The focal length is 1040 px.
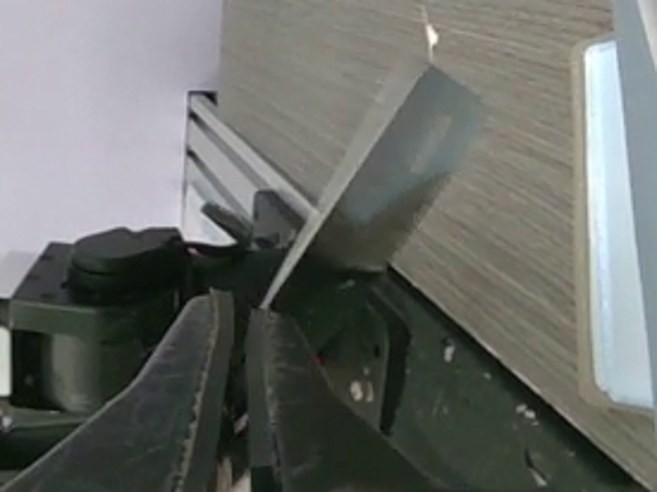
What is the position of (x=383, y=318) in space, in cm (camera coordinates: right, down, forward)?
(2.2, 3.0, 43.3)

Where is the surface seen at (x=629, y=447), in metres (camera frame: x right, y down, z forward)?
(0.084, 0.056, 0.297)

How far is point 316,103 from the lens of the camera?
52.4cm

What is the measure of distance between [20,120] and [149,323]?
34.5 centimetres

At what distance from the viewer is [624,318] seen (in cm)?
28.0

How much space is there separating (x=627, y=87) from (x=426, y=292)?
0.22m

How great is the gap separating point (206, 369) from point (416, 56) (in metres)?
0.32

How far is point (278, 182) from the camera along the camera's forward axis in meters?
0.59

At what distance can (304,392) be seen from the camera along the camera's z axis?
10.7cm

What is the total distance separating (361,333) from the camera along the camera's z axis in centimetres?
45.4

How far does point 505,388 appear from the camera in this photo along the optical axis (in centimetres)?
35.9

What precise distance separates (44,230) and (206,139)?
14.7 cm

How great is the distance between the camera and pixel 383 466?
0.292 ft

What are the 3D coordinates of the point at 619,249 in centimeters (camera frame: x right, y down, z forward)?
(7.7, 0.1, 28.1)

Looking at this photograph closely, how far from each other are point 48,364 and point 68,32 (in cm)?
34.9

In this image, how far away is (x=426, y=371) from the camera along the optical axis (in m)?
0.41

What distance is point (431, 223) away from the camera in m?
0.41
